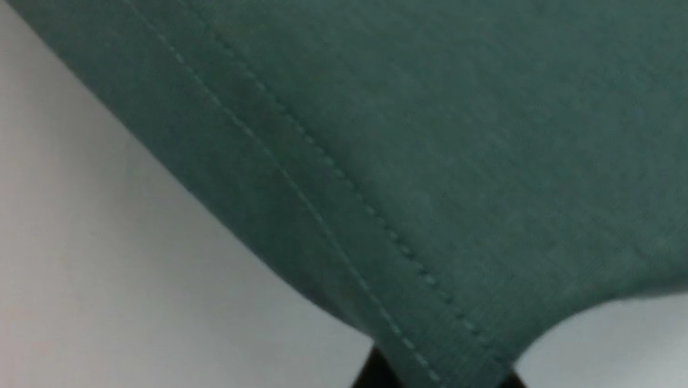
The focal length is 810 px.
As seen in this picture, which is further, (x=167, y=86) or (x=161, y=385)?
(x=161, y=385)

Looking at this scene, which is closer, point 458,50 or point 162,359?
point 458,50

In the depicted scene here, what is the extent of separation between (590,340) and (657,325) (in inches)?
0.49

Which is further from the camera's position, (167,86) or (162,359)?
(162,359)

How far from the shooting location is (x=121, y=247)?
0.560ft

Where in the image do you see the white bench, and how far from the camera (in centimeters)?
[17, 258], 17.8 centimeters

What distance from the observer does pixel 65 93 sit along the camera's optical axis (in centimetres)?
16.1

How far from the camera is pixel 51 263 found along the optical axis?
0.578 feet

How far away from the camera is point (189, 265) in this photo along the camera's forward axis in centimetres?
16.8

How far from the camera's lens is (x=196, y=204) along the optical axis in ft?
0.53

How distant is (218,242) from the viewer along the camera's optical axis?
0.16m

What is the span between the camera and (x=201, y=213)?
163 millimetres

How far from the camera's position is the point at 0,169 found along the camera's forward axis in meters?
0.17

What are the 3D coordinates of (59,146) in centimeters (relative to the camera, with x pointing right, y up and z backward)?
(-5.5, 0.9, -16.5)

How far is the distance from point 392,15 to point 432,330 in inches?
2.11

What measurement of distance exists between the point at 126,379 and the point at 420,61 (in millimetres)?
101

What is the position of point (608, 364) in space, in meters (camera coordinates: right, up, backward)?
(0.049, -0.032, -0.148)

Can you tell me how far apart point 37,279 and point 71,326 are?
0.01 m
